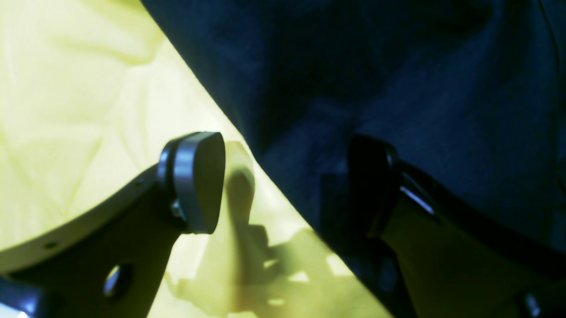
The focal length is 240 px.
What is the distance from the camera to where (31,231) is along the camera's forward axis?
150 mm

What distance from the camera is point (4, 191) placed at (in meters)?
0.148

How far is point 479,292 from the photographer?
0.054 metres

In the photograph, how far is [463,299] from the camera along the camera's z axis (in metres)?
0.058

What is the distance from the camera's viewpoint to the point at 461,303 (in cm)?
5.8

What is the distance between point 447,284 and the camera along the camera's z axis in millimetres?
62

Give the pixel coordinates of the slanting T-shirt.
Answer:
[398,80]

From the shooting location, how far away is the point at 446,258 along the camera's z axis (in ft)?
0.198

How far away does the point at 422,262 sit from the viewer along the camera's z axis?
0.069 metres
